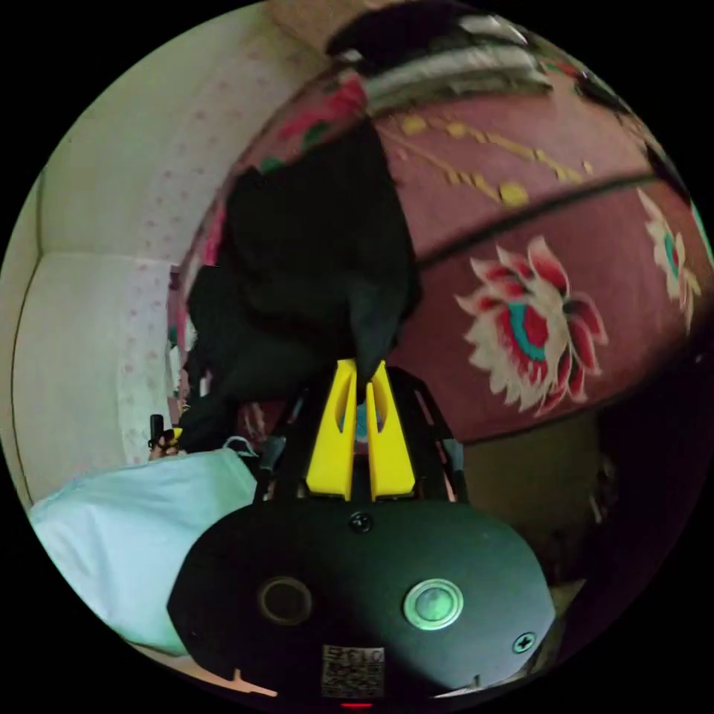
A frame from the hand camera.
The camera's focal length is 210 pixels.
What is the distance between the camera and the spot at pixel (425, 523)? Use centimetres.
It's 4.3 cm away.
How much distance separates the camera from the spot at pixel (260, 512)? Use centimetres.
I'd estimate 4.6 cm.
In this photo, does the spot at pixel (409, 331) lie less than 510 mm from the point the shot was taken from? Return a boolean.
True
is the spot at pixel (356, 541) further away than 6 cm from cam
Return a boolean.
False
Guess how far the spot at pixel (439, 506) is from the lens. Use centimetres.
4.6 cm, roughly.
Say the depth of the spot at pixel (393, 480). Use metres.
Somewhere near 0.061 m.
